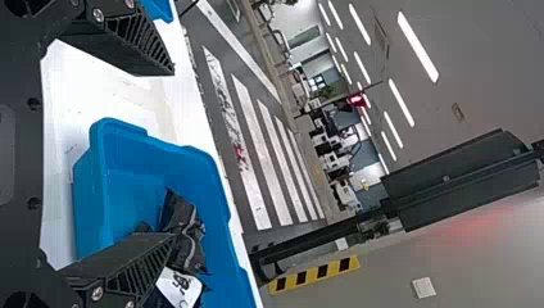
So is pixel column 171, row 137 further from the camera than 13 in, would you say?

yes

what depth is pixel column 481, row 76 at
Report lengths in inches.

Roughly 121.6 in from the viewpoint.

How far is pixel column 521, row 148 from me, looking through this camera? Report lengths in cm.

Roughly 142.3 cm.

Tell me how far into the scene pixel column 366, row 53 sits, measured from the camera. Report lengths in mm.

The depth is 6827 mm.

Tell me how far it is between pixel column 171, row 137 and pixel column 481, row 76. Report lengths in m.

Looks like 3.666 m.

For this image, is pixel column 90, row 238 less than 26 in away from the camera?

yes

